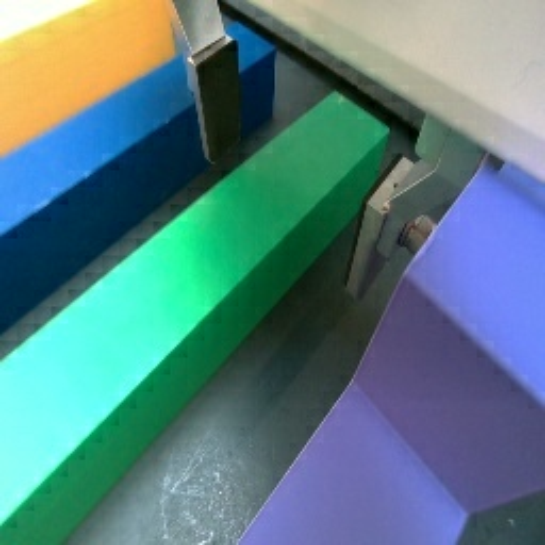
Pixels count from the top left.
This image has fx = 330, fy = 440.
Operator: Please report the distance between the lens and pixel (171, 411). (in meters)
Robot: 0.135 meters
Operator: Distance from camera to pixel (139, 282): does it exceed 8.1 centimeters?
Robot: yes
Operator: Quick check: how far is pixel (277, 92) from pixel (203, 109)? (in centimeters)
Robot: 11.2 centimeters
